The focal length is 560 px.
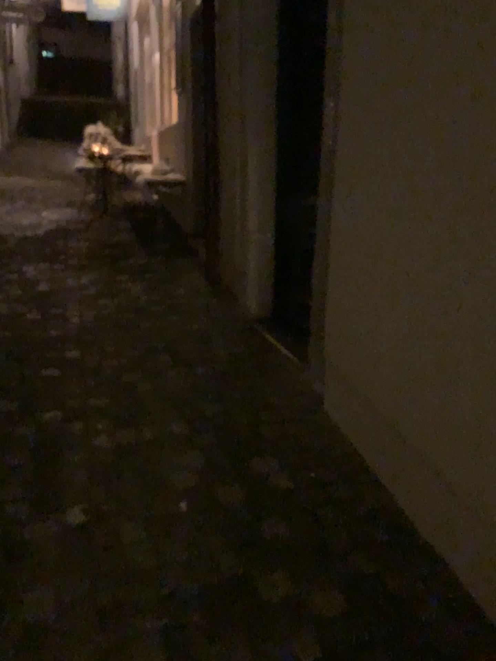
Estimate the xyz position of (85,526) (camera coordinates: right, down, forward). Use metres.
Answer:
(-0.53, 0.66, 1.82)

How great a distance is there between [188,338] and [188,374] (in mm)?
481

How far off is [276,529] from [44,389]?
138cm

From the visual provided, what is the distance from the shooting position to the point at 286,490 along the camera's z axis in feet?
6.56

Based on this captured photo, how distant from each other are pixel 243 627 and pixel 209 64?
3825mm

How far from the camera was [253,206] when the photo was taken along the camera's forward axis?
3.46 m

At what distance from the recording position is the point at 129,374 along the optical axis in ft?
9.30

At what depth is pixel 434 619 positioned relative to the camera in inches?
59.1

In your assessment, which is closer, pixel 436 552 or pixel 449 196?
pixel 449 196

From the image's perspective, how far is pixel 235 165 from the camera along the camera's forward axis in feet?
12.4

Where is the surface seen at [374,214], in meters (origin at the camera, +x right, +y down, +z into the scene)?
(0.45, -0.38, 1.97)

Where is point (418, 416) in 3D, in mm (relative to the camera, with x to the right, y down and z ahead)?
(544, 293, 1771)

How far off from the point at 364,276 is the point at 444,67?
0.75 metres

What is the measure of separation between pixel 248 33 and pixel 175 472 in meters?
2.62

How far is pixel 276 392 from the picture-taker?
2.68m

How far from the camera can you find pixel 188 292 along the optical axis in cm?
410

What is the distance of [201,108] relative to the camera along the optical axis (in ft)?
14.1

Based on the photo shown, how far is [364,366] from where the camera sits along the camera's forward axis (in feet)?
6.92

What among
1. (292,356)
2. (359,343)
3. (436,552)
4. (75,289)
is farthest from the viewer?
(75,289)

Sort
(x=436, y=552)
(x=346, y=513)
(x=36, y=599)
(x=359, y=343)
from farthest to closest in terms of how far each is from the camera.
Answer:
(x=359, y=343) → (x=346, y=513) → (x=436, y=552) → (x=36, y=599)

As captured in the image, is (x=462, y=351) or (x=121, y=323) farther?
(x=121, y=323)

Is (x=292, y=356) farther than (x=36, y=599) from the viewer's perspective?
Yes

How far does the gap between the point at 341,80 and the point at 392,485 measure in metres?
1.53
